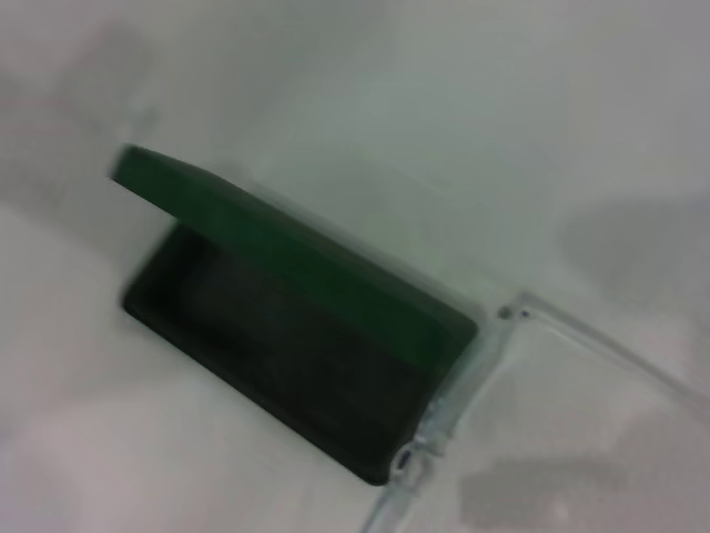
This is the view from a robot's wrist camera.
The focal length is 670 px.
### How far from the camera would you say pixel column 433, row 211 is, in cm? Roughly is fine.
Close to 31 centimetres.

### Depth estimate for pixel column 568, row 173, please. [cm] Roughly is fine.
Roughly 31 centimetres.

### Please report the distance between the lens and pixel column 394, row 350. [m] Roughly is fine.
Around 0.23 metres.

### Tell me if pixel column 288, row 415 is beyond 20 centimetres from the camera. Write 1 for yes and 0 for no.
1

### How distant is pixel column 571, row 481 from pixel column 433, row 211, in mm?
The distance is about 129 millimetres.

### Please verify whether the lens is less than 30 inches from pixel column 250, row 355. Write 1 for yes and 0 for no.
1

